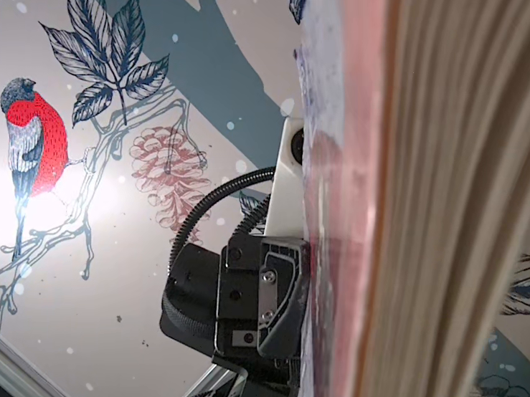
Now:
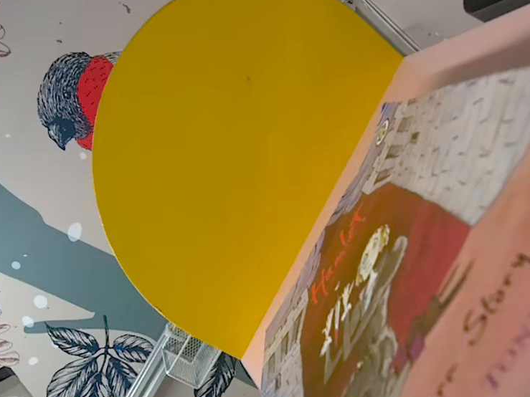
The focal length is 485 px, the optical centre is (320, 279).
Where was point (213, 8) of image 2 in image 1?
out of view
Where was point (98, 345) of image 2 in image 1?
hidden
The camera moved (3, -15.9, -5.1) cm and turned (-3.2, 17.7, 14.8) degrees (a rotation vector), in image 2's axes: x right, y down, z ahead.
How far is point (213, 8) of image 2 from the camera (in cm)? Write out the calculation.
Match in image 1: out of view, so can't triangulate
Depth ≈ 25.4 cm
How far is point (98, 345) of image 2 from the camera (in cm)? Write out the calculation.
Match in image 1: hidden, so can't triangulate
Depth ≈ 71.7 cm
